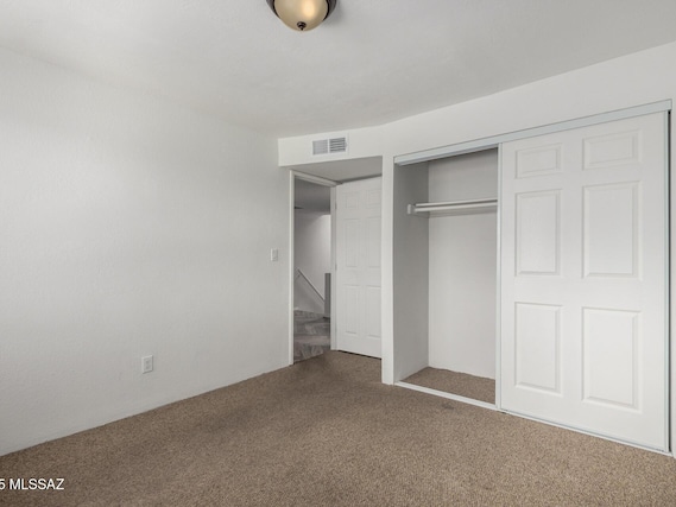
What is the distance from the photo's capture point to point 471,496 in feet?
5.82

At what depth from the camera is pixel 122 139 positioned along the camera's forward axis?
2.69 meters

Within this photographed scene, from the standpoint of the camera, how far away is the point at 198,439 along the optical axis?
237 centimetres

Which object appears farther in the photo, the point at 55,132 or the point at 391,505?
the point at 55,132

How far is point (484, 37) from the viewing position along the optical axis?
2046mm

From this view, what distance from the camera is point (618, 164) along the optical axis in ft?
7.46

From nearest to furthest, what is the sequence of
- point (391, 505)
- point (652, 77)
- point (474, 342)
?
point (391, 505) → point (652, 77) → point (474, 342)

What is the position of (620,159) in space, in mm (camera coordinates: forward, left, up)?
(2267, -1738, 577)

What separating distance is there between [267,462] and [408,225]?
227 centimetres

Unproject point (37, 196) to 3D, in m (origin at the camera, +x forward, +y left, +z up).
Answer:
(2.31, 1.85, 0.35)

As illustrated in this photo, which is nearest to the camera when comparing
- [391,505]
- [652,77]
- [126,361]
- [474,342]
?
[391,505]

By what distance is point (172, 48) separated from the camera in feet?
7.07

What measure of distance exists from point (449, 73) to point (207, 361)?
292 cm

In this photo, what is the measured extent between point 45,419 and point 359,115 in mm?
3095

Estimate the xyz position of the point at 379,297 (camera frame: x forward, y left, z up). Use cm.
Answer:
(428, -48, -51)

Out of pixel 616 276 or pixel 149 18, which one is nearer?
pixel 149 18

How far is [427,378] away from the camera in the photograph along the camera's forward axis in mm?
3461

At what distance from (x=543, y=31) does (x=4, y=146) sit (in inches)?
122

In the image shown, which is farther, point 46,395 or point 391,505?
point 46,395

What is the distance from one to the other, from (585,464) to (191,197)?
3.23m

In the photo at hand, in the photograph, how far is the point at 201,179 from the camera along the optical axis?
10.4ft

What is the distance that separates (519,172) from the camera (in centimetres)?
267

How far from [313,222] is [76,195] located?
6.53 metres
